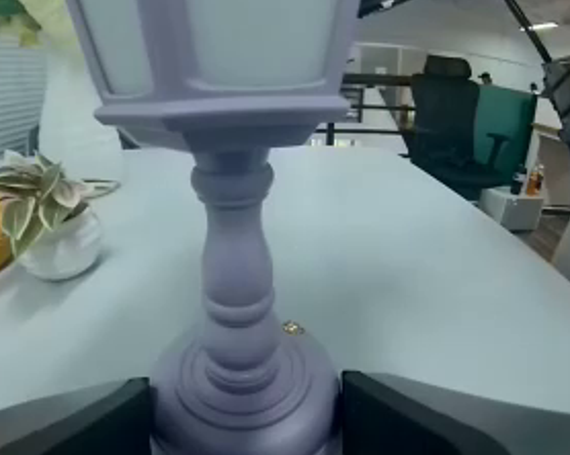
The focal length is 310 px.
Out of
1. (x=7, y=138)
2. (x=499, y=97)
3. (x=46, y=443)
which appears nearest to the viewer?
(x=46, y=443)

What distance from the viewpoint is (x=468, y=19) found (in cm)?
313.8

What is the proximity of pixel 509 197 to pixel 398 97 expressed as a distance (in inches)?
58.91

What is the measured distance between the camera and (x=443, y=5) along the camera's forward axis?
124.34 inches

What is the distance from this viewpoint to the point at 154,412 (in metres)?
0.10

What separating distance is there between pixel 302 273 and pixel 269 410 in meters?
0.12

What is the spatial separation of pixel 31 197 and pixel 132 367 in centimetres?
11.2

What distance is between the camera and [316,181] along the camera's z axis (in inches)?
15.67

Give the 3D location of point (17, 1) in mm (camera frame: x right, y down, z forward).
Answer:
(-258, -227, 195)

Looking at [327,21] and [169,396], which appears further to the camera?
[169,396]

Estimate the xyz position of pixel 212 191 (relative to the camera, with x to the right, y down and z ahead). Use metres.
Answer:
(-0.015, -0.008, 0.064)

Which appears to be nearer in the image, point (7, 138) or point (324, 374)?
point (324, 374)

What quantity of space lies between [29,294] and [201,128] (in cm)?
20.0

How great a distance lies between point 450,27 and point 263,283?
4512 mm

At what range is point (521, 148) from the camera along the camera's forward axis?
5.995 ft

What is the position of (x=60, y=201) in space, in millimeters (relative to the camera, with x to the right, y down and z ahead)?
(-124, -14, 145)

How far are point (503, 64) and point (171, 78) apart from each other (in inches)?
178.51

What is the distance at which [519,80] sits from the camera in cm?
309.6

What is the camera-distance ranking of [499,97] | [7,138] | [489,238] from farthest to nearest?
[499,97], [7,138], [489,238]

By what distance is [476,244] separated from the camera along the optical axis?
0.25m

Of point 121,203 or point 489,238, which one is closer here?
point 489,238

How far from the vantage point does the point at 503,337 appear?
15.0 cm

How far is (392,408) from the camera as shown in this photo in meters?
0.07
